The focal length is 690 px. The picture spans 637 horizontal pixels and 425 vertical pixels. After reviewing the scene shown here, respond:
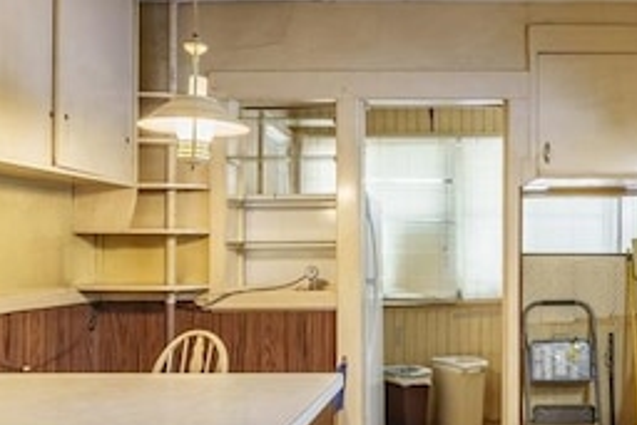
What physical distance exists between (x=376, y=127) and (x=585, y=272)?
1873 mm

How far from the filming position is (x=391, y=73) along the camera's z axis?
369cm

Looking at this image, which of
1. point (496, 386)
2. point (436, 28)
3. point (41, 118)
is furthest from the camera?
point (496, 386)

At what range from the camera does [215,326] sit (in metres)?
3.83

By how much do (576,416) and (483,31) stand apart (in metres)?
2.30

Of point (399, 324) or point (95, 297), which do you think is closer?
point (95, 297)

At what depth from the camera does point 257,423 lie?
4.68ft

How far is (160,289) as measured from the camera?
3648 millimetres

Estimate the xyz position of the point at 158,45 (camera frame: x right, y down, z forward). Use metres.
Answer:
(-0.79, -0.87, 3.93)

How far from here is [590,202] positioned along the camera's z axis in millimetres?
4454

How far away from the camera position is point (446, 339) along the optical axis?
4964 millimetres

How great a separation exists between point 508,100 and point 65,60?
6.76 ft

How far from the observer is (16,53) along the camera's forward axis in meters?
2.85

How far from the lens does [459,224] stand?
4.98m

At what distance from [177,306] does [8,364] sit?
2.91 feet

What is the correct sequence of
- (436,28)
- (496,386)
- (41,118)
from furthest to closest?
(496,386) → (436,28) → (41,118)

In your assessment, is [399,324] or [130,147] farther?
[399,324]

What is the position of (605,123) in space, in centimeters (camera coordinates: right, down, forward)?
(153, -48, 346)

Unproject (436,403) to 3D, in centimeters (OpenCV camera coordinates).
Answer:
(84, 134, 468)

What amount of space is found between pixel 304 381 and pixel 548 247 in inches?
120

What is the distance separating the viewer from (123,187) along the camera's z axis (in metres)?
3.85

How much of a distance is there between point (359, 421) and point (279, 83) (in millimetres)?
1837
